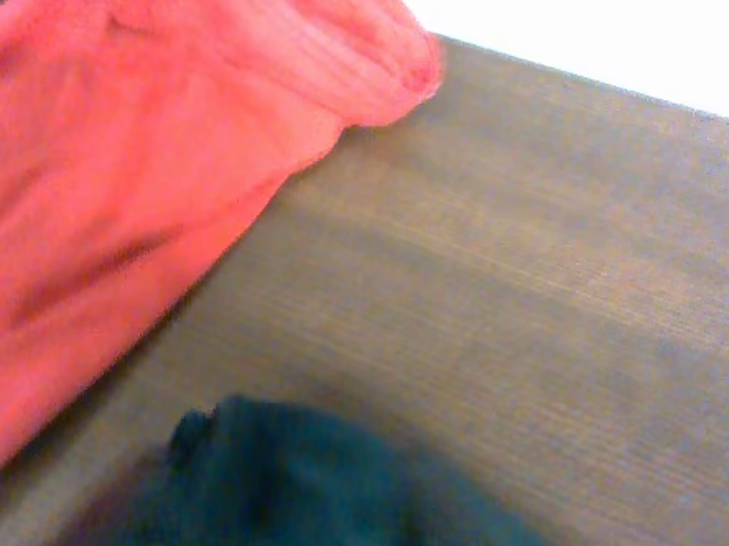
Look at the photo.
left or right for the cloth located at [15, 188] Left.
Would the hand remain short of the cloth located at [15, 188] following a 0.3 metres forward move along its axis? No.
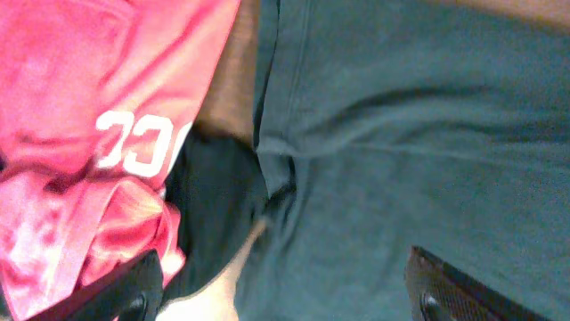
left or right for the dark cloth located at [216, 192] Left.
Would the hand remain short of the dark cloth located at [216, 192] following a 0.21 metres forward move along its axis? No.
